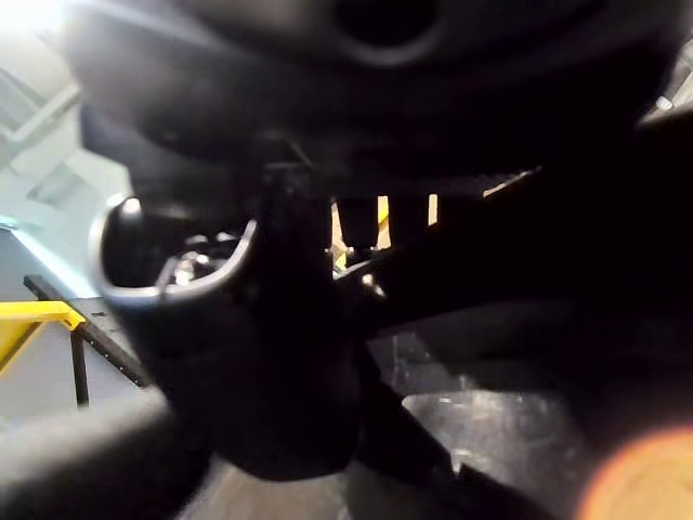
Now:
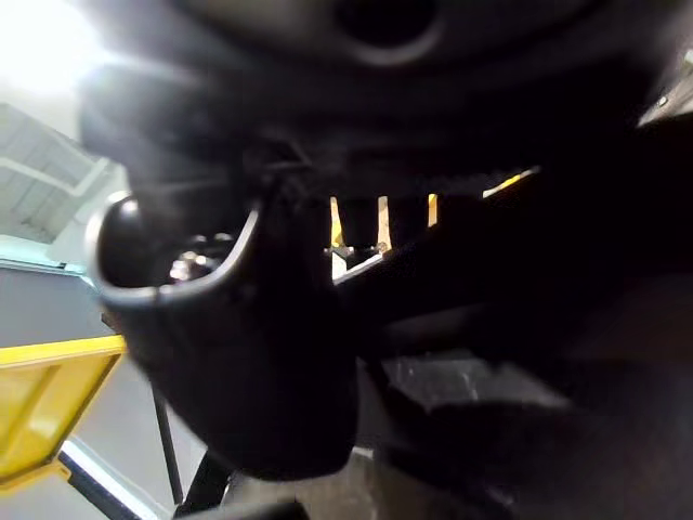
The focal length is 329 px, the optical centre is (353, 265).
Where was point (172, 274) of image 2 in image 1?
on the gripper
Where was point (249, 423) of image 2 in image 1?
on the gripper
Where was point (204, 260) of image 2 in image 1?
on the gripper
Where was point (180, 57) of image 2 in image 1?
on the gripper
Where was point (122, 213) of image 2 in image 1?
on the gripper
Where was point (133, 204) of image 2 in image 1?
on the gripper
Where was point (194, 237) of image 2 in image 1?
on the gripper
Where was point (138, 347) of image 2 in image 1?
on the gripper
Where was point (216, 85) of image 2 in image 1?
on the gripper
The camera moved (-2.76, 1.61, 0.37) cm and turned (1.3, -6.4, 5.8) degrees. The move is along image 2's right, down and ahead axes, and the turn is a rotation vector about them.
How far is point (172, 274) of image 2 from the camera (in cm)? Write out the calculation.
In image 1: it moves with the camera, so can't triangulate
Estimated depth ≈ 5.7 cm
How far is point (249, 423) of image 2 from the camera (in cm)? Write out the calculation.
In image 1: it moves with the camera, so can't triangulate
Estimated depth ≈ 6.6 cm
